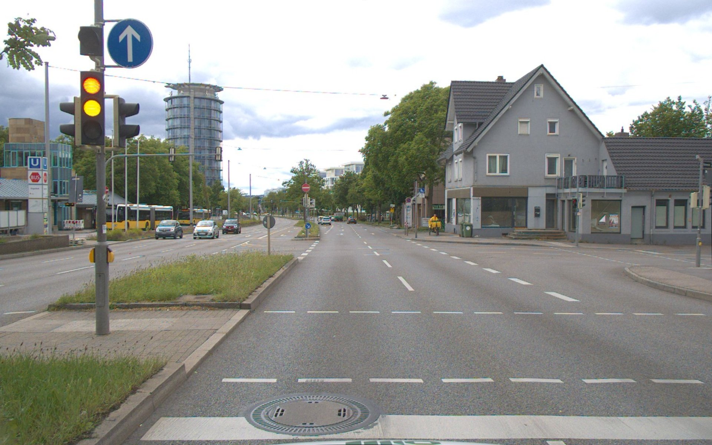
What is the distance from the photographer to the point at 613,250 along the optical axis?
3419cm

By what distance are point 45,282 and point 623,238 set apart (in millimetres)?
35846

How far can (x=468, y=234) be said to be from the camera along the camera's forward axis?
144ft

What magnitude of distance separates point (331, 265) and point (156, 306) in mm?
9674

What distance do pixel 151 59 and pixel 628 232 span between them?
3870 centimetres

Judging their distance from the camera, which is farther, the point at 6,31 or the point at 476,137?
the point at 476,137

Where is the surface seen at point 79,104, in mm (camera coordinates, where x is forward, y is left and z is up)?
(7460, 3513, 1364)

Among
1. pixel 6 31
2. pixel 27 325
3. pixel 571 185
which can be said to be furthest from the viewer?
pixel 571 185

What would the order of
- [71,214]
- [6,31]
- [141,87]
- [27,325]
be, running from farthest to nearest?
[71,214], [27,325], [141,87], [6,31]

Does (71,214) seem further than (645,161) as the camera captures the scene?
Yes

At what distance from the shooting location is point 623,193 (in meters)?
39.9

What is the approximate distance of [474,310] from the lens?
10.2 metres

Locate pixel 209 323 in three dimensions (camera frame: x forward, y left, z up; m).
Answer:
(8.42, 2.15, -1.40)

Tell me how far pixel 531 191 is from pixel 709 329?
36.2 meters

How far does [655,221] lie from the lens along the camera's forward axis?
40.2 metres

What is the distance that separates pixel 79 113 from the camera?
745cm

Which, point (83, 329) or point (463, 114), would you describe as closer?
point (83, 329)

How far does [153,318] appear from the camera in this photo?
29.2ft

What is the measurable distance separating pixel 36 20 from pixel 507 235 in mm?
42113

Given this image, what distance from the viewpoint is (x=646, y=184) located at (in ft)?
131

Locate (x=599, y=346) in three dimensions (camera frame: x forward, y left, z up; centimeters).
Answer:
(749, -297, -151)

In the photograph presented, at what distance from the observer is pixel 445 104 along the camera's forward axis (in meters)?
60.1

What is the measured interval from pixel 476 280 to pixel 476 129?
1305 inches
